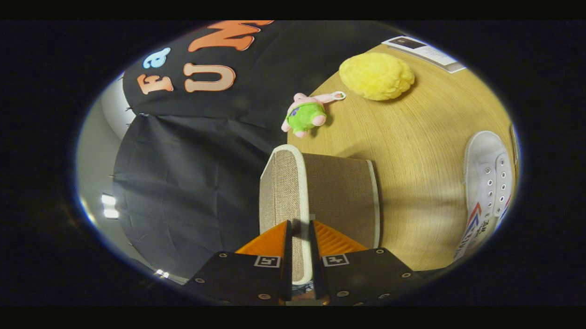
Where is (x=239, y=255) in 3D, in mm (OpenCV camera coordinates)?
(-31, 59, 68)

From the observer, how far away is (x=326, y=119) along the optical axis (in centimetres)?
39.7

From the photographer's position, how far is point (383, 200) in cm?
23.5

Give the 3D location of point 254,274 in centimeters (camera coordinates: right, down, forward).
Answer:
(-1.9, 6.0, 5.3)

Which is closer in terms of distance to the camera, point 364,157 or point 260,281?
point 260,281

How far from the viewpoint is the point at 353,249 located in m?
0.078

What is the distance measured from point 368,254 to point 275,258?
5.3 cm

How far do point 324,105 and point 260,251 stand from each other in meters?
0.429

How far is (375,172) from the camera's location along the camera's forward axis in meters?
0.256

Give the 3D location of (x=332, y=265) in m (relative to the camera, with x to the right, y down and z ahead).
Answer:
(0.020, 0.059, 0.060)

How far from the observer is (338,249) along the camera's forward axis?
0.266 ft

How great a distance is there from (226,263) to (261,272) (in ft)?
0.067

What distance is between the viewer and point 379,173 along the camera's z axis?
0.809 ft

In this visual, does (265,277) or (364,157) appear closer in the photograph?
(265,277)

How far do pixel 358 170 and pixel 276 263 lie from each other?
20.7 centimetres

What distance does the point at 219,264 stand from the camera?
2.22 inches

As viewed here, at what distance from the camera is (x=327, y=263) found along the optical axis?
0.203 feet

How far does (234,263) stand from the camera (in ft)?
0.194
